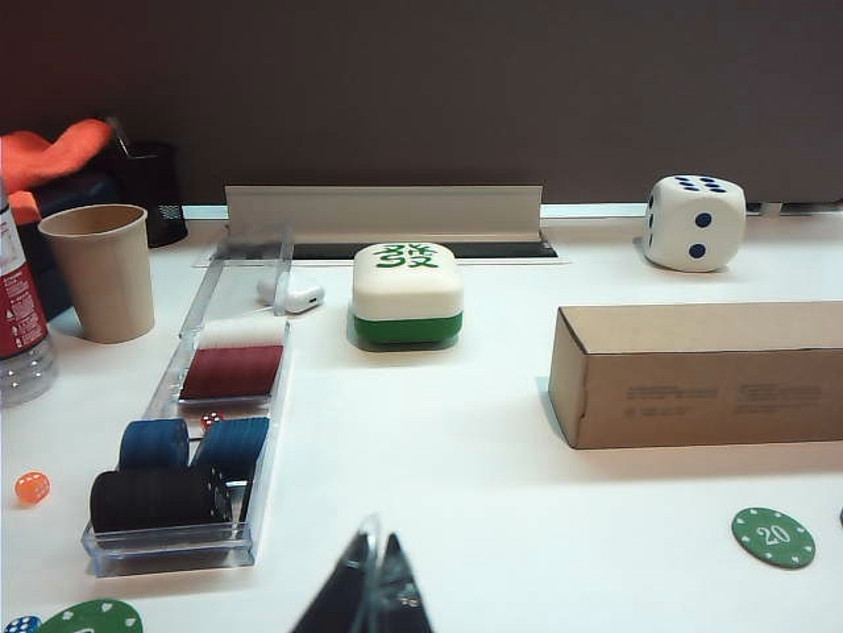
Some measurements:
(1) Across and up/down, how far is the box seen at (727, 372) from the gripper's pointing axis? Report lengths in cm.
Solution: The gripper should go 17.9 centimetres right and 11.8 centimetres down.
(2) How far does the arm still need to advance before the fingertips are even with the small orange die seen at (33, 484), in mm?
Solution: The small orange die seen at (33, 484): 172 millimetres.
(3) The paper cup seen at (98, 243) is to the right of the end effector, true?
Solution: Nope
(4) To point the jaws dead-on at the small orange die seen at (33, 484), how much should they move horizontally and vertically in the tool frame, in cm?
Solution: You'd move 20.7 centimetres left and 15.5 centimetres down.
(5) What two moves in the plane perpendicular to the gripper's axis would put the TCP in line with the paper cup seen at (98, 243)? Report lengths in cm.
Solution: Shift 23.8 centimetres left and 8.5 centimetres down.
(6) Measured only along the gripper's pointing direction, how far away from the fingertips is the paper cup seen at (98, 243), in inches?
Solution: About 13.5 inches along the axis.
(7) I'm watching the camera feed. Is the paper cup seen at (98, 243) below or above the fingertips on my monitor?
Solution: In the 2D image, the paper cup seen at (98, 243) is above the fingertips.
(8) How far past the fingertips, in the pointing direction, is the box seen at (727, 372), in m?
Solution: Approximately 0.228 metres.
